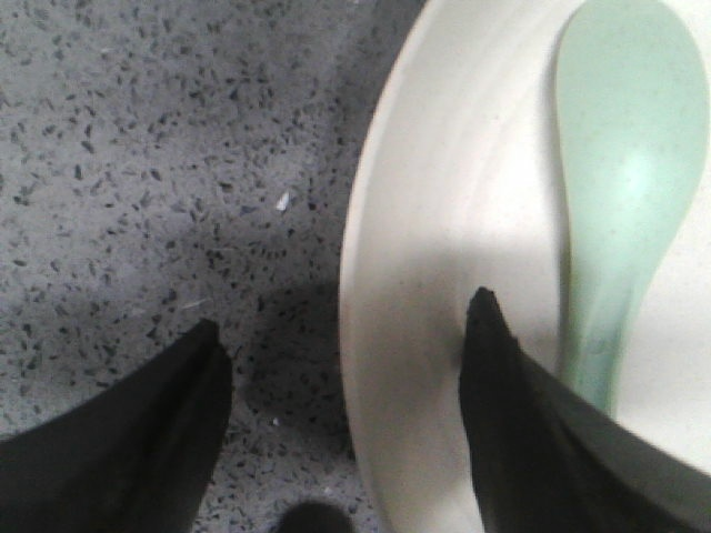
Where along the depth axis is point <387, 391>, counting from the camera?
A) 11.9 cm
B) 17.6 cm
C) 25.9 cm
A) 11.9 cm
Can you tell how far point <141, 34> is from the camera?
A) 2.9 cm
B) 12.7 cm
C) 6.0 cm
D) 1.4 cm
B) 12.7 cm
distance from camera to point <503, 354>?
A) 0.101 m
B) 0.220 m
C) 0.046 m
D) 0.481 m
A) 0.101 m
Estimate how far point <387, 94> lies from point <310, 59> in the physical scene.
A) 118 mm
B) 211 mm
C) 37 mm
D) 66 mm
C) 37 mm
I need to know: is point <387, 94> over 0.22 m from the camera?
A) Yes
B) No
B) No
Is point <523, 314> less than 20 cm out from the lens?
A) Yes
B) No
A) Yes
